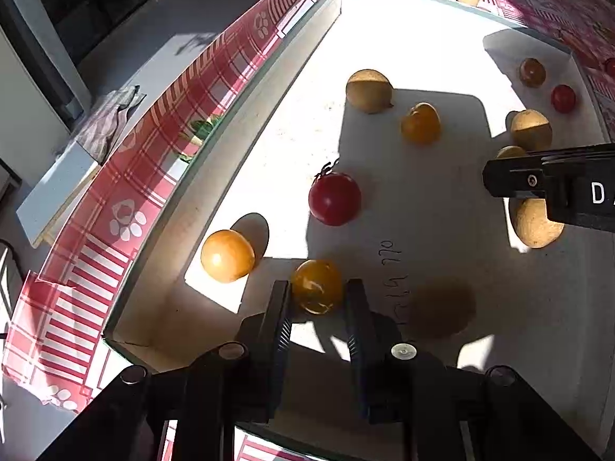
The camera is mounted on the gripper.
**Question:** Next: the bright red tomato located at (335, 199) or the pale fruit located at (367, 89), which is closer to the camera?
**Answer:** The bright red tomato is in front.

**Question:** Quick check: width of the bright red tomato located at (335, 199)?
**Answer:** Around 0.022 m, I'd say.

**Question:** How far is the tan round fruit located at (533, 227) from me, looking through this camera?
**Answer:** 0.126 m, roughly.

